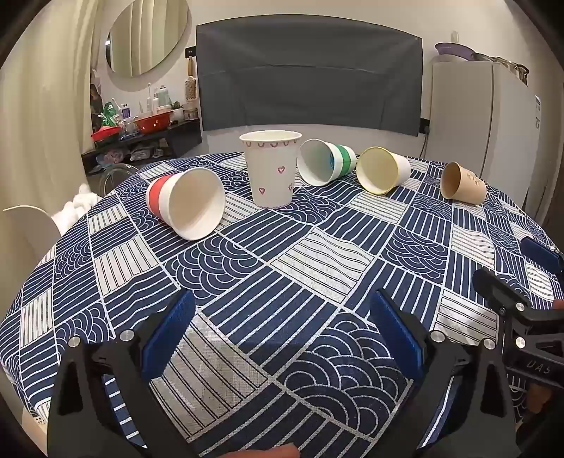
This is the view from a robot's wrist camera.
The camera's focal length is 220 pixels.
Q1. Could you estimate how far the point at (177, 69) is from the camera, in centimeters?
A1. Around 77.7 cm.

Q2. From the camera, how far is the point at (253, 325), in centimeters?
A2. Around 13.8 cm.

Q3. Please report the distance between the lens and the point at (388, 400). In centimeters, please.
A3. Around 8.6 cm.

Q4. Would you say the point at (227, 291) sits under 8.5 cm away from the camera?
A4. No.

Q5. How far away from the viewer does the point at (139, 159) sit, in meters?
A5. Around 0.801 m.

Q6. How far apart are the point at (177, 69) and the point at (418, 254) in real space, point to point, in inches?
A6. Around 47.9 in.

